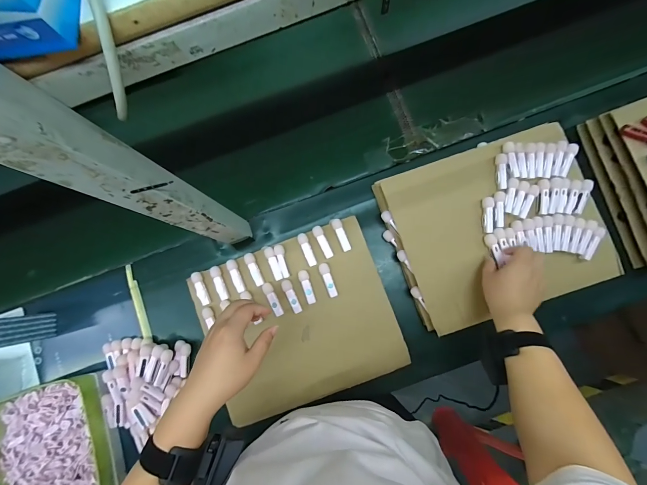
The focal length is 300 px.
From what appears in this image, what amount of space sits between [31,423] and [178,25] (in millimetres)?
735

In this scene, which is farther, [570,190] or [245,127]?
[245,127]

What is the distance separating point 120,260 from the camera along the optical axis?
2.462ft

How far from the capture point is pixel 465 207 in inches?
21.89

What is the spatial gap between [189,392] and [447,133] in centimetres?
63.6

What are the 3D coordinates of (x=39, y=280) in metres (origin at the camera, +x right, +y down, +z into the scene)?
(-0.599, 0.080, 0.635)

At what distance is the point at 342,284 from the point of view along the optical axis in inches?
22.52

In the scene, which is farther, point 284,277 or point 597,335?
point 597,335

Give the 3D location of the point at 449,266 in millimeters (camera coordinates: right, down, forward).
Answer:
(232, 45, 552)

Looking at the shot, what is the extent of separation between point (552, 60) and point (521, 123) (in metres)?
0.132

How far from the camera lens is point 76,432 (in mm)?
545

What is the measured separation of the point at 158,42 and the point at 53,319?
0.668 metres

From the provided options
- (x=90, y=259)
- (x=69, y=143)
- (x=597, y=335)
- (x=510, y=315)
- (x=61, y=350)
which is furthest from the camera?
(x=597, y=335)

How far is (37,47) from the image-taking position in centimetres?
17.0

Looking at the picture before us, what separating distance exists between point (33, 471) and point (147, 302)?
1.077ft

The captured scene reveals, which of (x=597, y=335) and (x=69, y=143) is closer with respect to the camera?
(x=69, y=143)

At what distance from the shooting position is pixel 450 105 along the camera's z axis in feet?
2.083

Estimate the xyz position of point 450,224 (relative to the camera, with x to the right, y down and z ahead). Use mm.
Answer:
(235, -32, 557)

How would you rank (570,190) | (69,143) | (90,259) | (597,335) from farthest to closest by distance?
(597,335) > (90,259) > (570,190) > (69,143)

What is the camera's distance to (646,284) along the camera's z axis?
22.37 inches

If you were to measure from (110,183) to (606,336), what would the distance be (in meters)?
1.467

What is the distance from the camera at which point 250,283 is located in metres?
0.574

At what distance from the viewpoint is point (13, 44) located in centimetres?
16.6
